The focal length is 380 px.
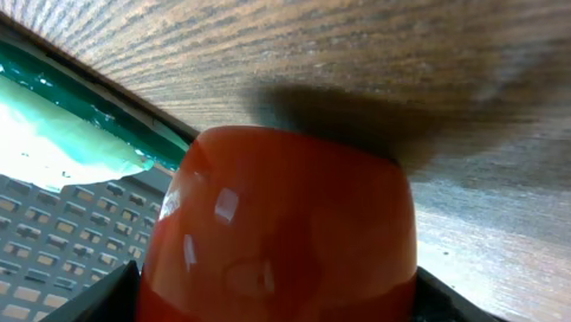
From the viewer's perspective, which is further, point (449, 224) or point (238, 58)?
point (449, 224)

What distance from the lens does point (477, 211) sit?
0.315 feet

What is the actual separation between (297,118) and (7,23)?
4.58 inches

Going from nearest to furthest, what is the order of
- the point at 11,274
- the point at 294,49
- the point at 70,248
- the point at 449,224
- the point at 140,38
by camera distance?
the point at 294,49 → the point at 140,38 → the point at 449,224 → the point at 11,274 → the point at 70,248

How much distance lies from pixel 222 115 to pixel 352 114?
0.06 meters

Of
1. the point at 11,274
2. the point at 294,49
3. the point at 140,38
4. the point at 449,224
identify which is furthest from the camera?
the point at 11,274

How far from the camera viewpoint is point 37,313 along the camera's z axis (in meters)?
0.47

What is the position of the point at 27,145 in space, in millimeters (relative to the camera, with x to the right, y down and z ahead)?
(-106, -7, 152)

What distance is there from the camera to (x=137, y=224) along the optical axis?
55.3 cm

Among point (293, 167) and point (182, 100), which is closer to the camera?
point (293, 167)

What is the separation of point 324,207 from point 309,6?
38mm

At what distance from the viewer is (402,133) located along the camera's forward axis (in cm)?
7.3

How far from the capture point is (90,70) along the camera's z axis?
0.469ft

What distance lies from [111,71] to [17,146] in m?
0.06

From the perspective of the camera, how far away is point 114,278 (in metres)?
0.08

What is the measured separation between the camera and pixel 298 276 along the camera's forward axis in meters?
0.07

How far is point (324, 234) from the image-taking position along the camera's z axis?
7.3cm

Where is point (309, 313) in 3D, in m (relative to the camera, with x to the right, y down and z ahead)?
(0.004, 0.027, 0.071)

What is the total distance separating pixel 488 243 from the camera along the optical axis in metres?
0.12

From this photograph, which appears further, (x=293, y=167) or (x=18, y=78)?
(x=18, y=78)

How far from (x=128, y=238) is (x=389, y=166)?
21.01 inches

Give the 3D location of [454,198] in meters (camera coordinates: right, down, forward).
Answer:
(0.041, 0.009, 0.095)

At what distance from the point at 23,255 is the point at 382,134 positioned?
1.708ft
